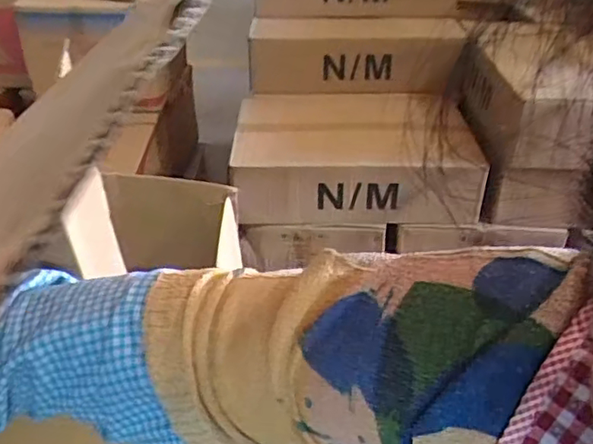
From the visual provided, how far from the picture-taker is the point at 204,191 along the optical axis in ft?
4.049

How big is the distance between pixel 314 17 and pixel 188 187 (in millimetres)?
1091

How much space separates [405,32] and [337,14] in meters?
0.254

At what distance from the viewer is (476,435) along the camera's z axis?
23.6 cm

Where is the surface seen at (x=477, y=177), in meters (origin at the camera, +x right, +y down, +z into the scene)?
(0.477, -0.117, 1.528)

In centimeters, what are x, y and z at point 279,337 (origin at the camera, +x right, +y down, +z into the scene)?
(-0.9, 6.1, 30.5)

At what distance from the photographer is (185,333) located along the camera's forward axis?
336 mm

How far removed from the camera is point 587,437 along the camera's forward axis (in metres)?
0.210

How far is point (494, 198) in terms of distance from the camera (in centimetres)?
155.6

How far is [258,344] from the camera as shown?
1.039ft

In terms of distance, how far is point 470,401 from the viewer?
234 mm

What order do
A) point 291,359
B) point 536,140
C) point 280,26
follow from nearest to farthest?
point 291,359
point 536,140
point 280,26

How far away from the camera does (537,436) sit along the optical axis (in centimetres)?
22.1

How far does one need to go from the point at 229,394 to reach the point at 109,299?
0.345ft

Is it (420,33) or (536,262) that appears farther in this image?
(420,33)

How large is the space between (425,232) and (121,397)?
1.340 m

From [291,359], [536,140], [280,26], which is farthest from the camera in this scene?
[280,26]

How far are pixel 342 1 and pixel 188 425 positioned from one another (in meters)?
1.974

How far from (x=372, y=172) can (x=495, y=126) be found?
437 mm

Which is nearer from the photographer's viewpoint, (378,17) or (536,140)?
(536,140)

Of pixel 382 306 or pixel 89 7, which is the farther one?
pixel 89 7

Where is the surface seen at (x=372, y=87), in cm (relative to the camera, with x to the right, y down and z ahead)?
(25.0, -44.3, 191.7)

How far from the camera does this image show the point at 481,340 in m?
0.238
